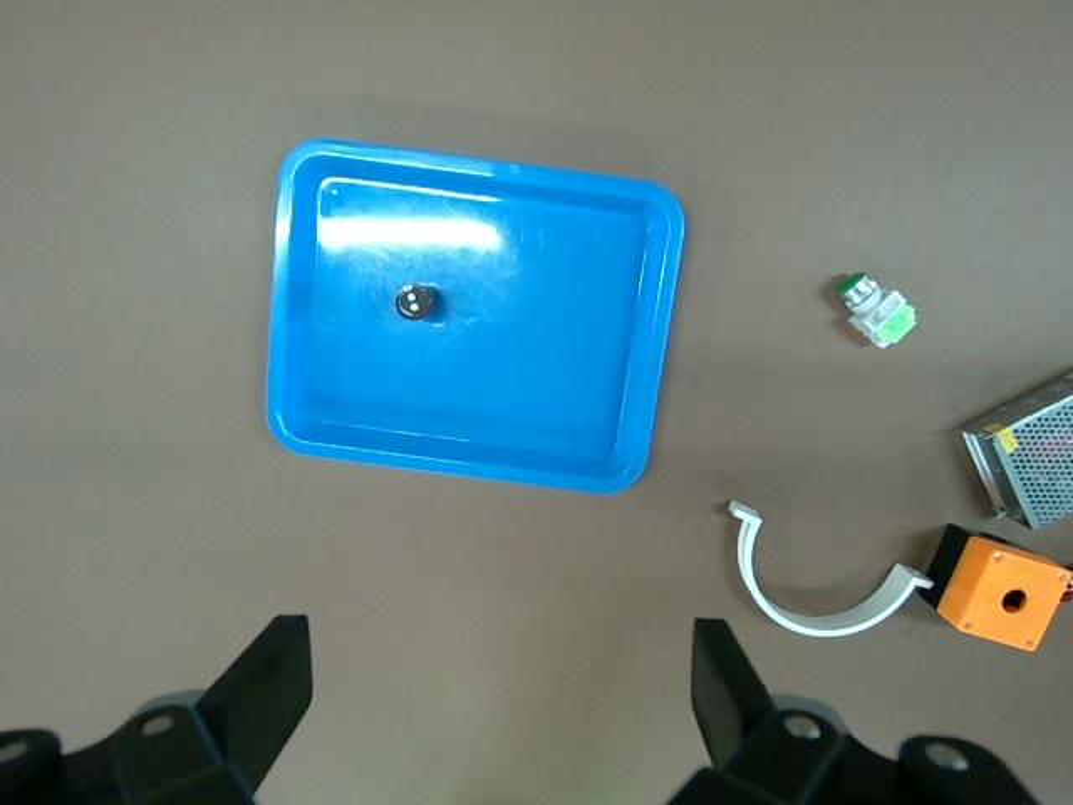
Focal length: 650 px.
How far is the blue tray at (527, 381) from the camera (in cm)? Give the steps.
Real span ≈ 33.0 cm
Edge pixels: (272, 292), (665, 342)
Span in the image = √((665 − 272)² + (342 − 292)²) = 396 px
Distance = focal length × real span / span in the image = 650 × 33.0 / 396 = 54.2 cm
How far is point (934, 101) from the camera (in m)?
0.532
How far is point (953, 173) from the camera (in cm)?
54.2
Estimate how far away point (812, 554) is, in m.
0.606
